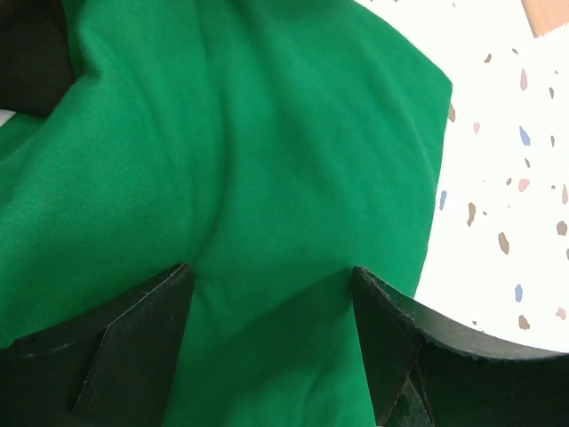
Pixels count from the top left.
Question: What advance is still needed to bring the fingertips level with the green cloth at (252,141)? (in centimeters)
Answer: 4.5

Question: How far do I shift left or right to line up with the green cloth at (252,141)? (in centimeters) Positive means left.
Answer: 0.8

